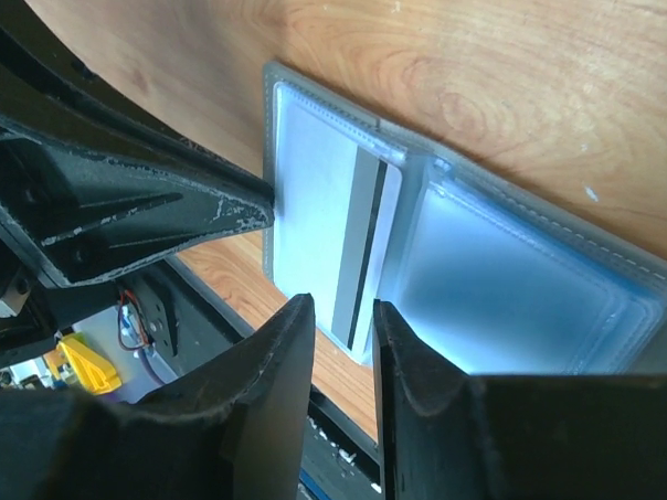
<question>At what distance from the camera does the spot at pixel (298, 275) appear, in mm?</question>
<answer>201</answer>
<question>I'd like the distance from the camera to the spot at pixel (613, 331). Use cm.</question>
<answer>10.3</answer>
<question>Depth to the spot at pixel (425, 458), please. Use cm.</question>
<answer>5.1</answer>
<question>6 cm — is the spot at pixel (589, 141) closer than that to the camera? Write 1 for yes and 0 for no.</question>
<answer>0</answer>
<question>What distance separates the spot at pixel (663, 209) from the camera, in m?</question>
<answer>0.097</answer>
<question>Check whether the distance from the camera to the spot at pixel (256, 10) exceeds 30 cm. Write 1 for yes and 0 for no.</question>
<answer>0</answer>
